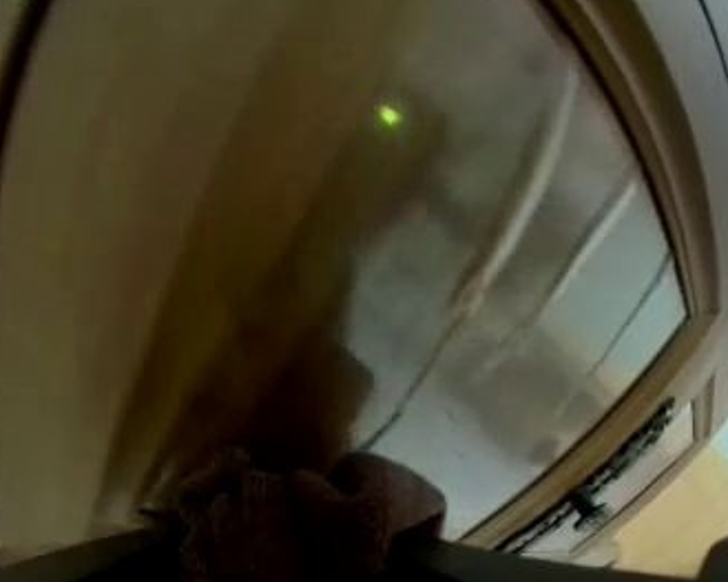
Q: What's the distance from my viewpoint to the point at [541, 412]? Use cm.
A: 12.7 centimetres, roughly.
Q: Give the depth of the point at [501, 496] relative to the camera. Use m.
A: The point at [501, 496] sits about 0.144 metres away.
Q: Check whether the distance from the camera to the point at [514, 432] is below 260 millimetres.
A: yes
